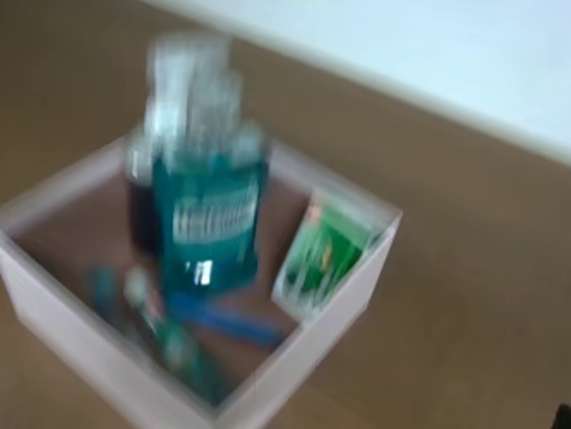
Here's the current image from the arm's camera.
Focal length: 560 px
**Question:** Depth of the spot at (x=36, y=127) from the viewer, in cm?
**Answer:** Somewhere near 56.0 centimetres.

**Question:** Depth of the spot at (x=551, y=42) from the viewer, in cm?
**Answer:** Somewhere near 57.4 centimetres.

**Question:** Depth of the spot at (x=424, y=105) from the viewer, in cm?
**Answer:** Somewhere near 67.7 centimetres.

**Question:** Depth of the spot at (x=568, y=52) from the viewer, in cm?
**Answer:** Somewhere near 57.2 centimetres.

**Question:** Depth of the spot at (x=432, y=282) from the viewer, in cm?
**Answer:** Somewhere near 47.9 centimetres.

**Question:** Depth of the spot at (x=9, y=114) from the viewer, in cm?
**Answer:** Somewhere near 57.0 centimetres.

